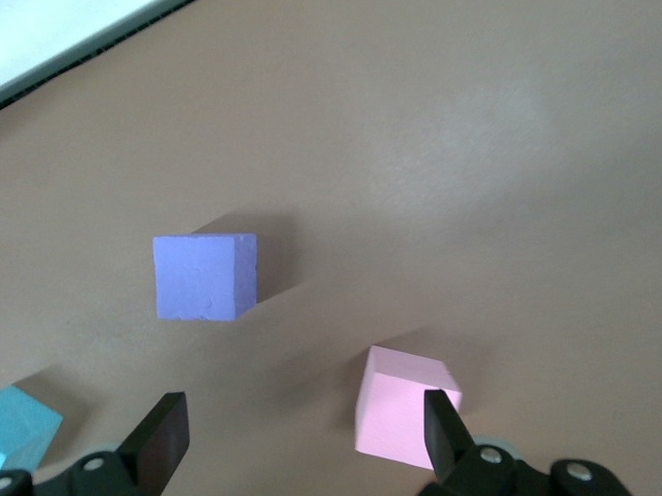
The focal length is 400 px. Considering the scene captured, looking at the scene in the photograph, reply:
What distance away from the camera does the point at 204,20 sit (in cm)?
32.9

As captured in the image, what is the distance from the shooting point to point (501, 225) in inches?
12.65

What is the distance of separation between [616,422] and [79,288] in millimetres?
474

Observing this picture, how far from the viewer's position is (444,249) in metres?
0.327

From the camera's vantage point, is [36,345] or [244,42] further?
[36,345]

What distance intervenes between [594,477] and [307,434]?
0.291 m

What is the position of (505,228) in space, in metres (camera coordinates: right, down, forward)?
(0.141, -0.015, 0.321)

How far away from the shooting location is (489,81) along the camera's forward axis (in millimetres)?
313

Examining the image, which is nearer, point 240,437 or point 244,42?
point 244,42

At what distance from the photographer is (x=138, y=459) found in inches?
4.45

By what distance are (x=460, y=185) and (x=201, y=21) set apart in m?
0.251

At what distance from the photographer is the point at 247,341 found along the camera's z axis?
34.8cm

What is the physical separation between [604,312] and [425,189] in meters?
0.175

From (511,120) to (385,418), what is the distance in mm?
245

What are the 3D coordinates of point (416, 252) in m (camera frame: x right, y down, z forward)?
(0.070, 0.004, 0.329)

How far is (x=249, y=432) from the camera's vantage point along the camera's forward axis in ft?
1.162

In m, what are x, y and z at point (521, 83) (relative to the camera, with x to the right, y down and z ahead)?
(0.149, -0.129, 0.311)

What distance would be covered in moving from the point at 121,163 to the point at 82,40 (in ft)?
0.347

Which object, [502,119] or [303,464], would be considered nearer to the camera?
[502,119]

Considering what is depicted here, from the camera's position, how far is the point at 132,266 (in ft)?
1.155

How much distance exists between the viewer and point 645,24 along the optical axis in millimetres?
300
